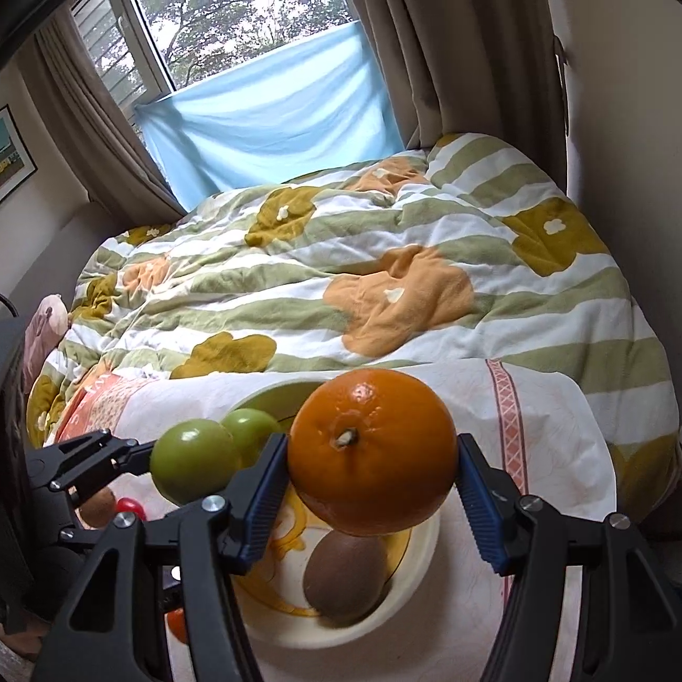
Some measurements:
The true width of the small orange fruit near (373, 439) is 2 inches.
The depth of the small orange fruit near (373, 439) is 4 inches.
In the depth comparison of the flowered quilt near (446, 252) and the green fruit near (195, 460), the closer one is the green fruit.
